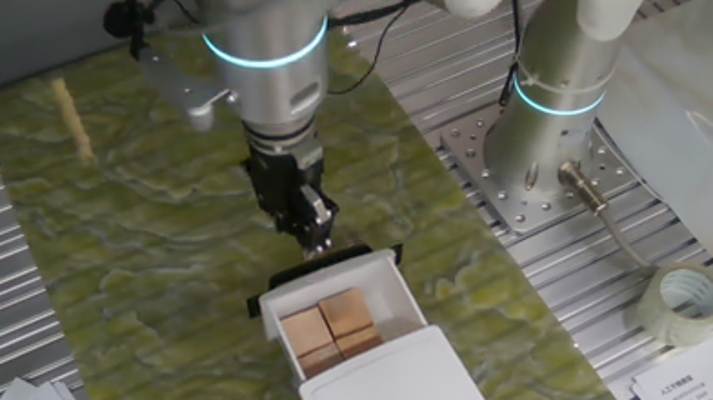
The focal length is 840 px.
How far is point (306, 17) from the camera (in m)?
0.634
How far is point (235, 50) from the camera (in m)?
0.645
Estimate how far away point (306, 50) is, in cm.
66.6
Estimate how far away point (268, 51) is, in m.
0.643
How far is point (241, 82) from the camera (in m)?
0.678
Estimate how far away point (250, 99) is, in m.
0.692
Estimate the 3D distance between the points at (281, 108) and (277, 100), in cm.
1.0
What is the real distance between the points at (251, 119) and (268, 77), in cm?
5.2
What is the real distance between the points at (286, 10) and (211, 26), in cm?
6.5
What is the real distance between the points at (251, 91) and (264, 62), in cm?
2.9
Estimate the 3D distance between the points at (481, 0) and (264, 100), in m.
0.191
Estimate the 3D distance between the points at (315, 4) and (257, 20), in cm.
5.0
